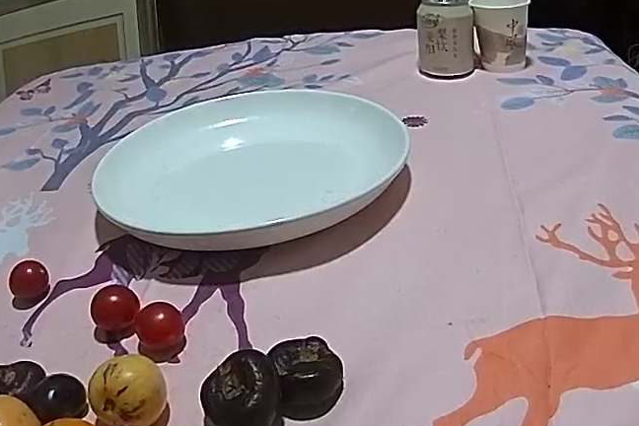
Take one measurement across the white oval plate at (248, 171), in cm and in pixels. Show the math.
Physical size ≈ 25.1 cm
Edge pixels: (96, 201), (408, 139)
Size in pixels = sqrt((408 - 96)^2 + (201 - 139)^2) = 318 px
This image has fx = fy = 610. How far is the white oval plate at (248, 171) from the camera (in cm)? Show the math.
Distance = focal length * physical size / size in pixels = 610 * 25.1 / 318 = 48.1 cm
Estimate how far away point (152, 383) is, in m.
0.293
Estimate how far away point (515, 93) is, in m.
0.611
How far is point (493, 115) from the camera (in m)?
0.567
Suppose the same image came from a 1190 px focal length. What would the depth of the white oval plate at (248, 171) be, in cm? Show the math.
Distance = focal length * physical size / size in pixels = 1190 * 25.1 / 318 = 93.9 cm
